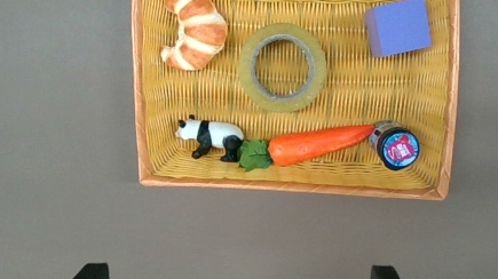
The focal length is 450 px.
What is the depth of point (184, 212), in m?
0.64
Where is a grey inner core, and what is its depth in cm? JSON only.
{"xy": [276, 37], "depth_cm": 55.6}
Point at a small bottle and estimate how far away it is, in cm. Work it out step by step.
Location: (395, 143)
Endpoints: (379, 155), (410, 132)
Span in pixels = √((410 − 379)² + (155 − 132)²) = 39 px
Physical span ≈ 4.6 cm
Distance = focal length × physical span ÷ span in pixels = 450 × 4.6 ÷ 39 = 53.1 cm
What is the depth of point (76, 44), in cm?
61.7
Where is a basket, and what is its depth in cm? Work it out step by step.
Location: (408, 88)
Endpoints: (134, 73), (457, 84)
Span in pixels = √((457 − 134)² + (84 − 73)²) = 323 px
Physical span ≈ 39.9 cm
Distance = focal length × physical span ÷ span in pixels = 450 × 39.9 ÷ 323 = 55.6 cm
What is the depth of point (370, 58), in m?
0.60
